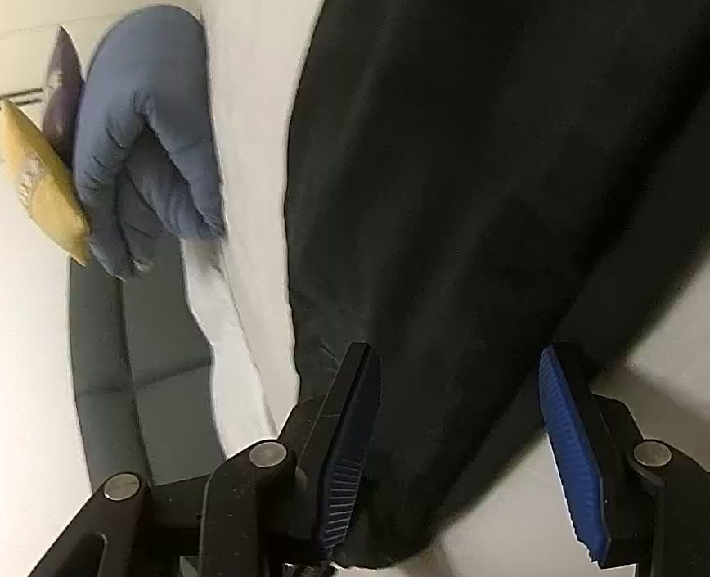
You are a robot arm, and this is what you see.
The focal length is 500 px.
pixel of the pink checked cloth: Pink checked cloth not found.
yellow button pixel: Not in the image.
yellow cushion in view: Yes.
